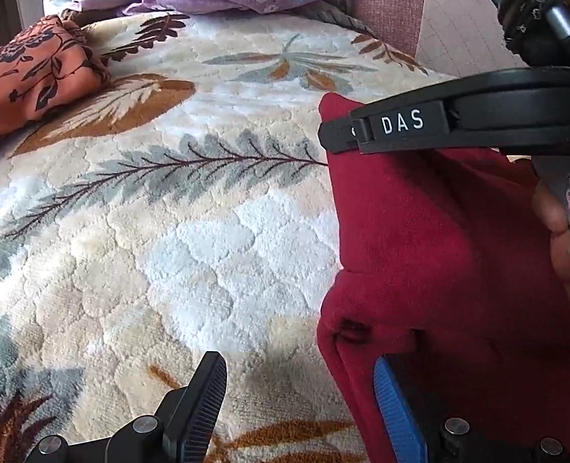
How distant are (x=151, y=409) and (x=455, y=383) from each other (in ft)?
0.419

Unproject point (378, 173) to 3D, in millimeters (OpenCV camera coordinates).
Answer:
(40, -26, 143)

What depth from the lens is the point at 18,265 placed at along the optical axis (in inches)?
6.02

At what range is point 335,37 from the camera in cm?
38.8

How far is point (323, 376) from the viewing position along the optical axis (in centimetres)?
13.3

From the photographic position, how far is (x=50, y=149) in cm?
22.4

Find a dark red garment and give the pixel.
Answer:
[457,263]

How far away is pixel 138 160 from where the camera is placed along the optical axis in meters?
0.215

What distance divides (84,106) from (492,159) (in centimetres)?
36.3

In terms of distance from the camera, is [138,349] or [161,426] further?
[138,349]

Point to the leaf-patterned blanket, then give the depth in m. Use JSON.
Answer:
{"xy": [171, 230], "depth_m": 0.178}

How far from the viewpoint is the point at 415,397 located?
0.081 m

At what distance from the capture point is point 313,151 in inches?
9.21

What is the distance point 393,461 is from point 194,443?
79 millimetres

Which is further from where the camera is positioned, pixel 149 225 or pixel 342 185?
pixel 149 225

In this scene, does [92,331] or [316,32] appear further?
[316,32]

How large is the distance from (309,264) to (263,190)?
5.9 cm

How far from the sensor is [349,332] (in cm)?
13.0

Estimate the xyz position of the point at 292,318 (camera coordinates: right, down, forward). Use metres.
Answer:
(0.003, 0.040, 0.150)
